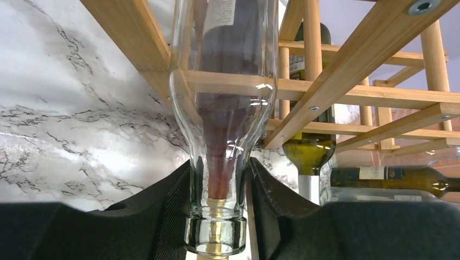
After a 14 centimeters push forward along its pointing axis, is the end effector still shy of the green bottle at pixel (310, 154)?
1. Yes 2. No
2
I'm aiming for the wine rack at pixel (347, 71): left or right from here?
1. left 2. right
2
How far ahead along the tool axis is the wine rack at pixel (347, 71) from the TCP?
1.7 centimeters
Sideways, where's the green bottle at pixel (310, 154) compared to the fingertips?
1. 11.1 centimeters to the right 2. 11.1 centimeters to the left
1
